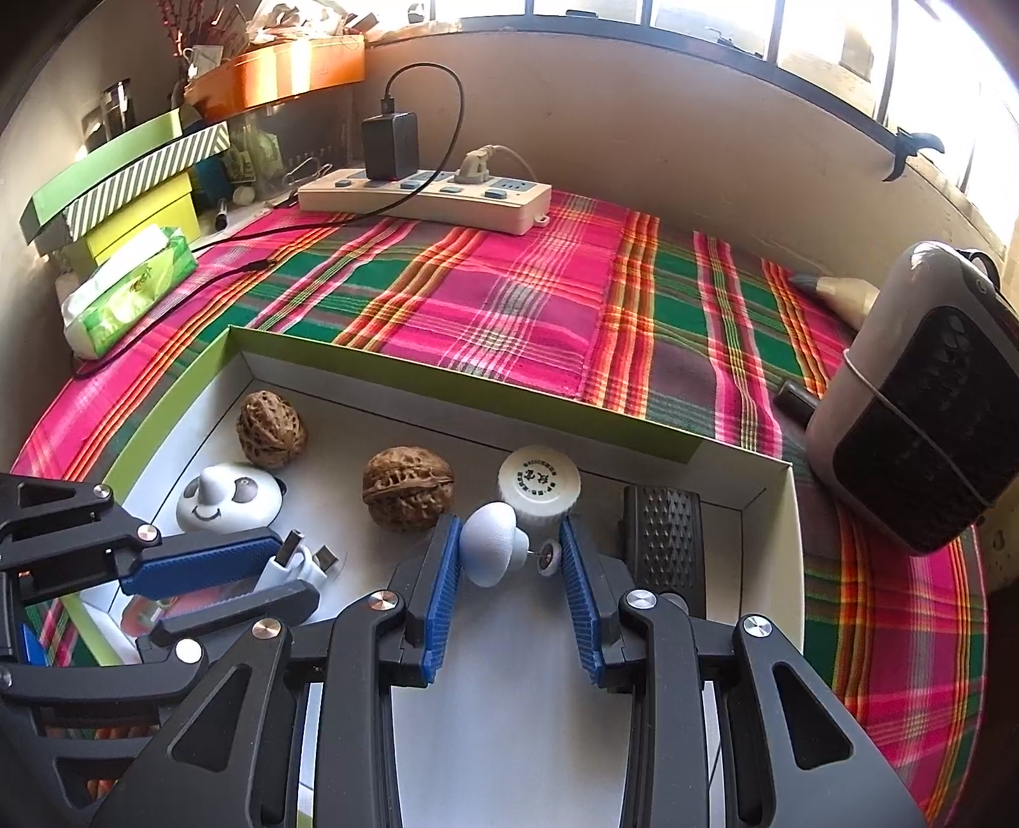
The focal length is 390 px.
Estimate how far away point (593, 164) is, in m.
0.368
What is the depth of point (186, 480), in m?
0.131
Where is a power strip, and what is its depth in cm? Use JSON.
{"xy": [428, 197], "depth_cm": 27.8}
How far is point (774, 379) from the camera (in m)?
0.195
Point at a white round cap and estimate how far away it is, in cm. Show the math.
Location: (539, 485)
Opposite edges: (512, 452), (566, 513)
Span in pixels = √((566 − 512)² + (513 − 452)²) = 81 px
Actual span ≈ 2.7 cm
Distance from the camera = focal length × actual span ÷ span in pixels = 390 × 2.7 ÷ 81 = 13.0 cm
